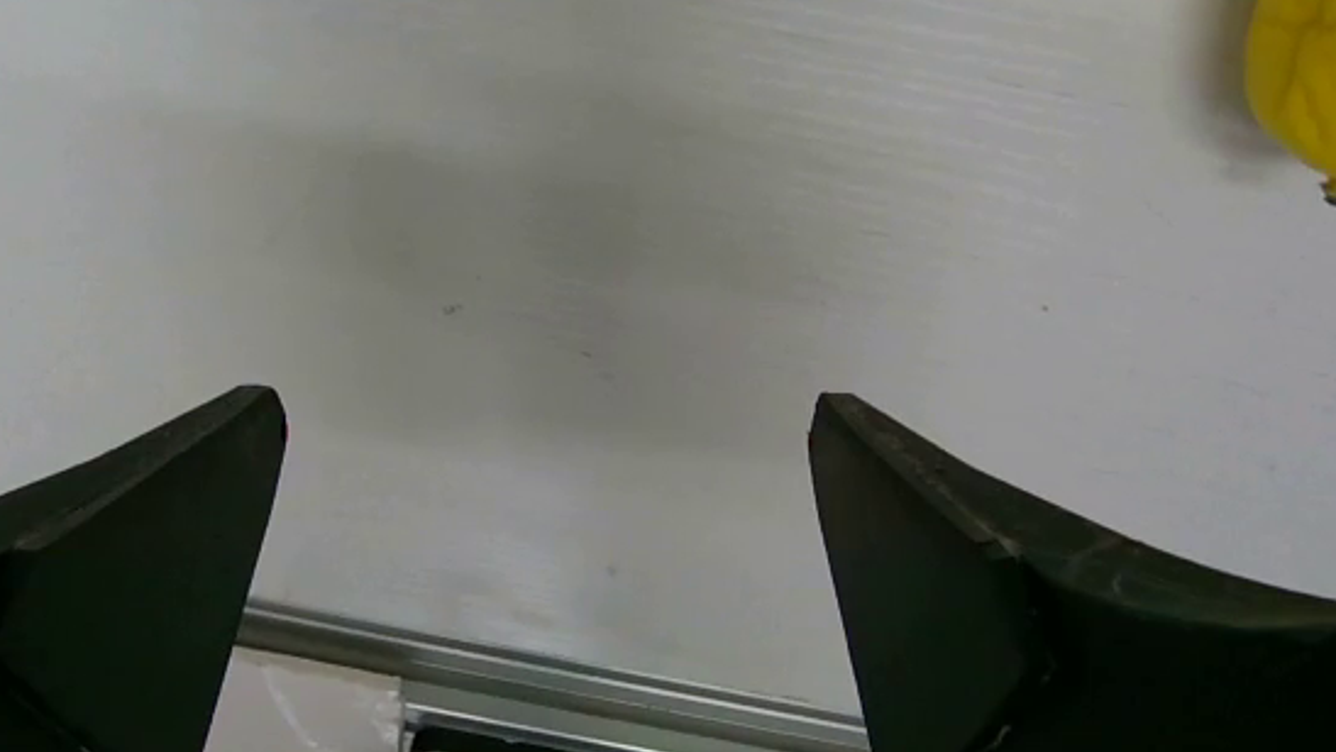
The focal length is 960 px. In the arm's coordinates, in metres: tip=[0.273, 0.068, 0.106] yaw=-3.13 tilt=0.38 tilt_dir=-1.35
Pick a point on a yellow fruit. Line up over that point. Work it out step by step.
Yellow fruit: pixel (1312, 32)
Going straight down, the gripper lands at: (589, 176)
Offset right in the image ≈ 0.135 m
Offset up in the image ≈ 0.045 m
Image right, in the arm's axes = (cos(yaw), sin(yaw)) = (cos(-3.13), sin(-3.13)) = (-1.000, -0.012)
Image up, in the arm's axes = (-sin(yaw), cos(yaw)) = (0.012, -1.000)
Move = offset right * image right + offset up * image up = 0.135 * (-1.000, -0.012) + 0.045 * (0.012, -1.000) = (-0.134, -0.047) m
Target = tip + move = (0.273, 0.068) + (-0.134, -0.047) = (0.139, 0.021) m
Distance to move = sqrt((-0.134)^2 + (-0.047)^2) = 0.142 m
Already lined up (within 0.02 m)? 0.142 >= 0.02, so no
